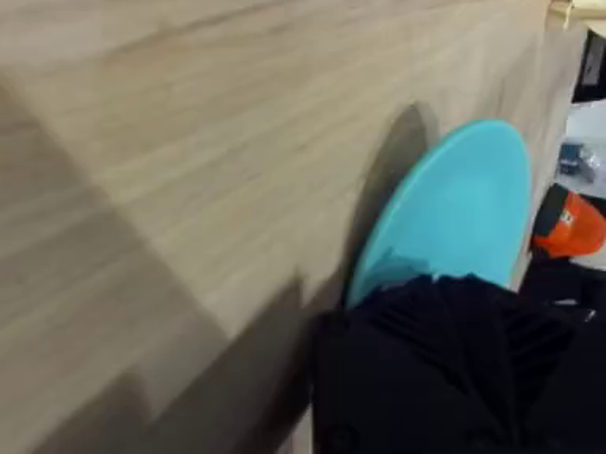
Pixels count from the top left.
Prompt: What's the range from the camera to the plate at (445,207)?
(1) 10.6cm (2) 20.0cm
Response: 2

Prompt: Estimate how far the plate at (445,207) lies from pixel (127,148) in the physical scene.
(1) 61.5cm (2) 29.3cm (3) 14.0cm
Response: 3

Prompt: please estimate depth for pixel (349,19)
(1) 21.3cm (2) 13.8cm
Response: 2

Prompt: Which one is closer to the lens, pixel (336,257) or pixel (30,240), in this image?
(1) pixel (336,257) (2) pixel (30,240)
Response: 2

